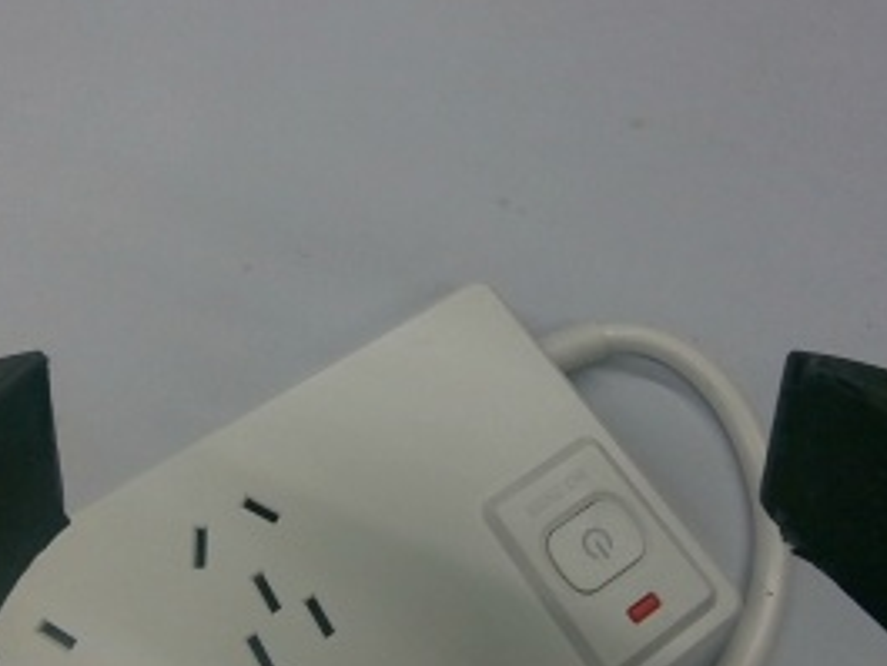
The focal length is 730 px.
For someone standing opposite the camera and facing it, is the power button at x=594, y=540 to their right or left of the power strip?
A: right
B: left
B
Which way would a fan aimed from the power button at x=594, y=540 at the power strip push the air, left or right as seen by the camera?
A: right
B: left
B
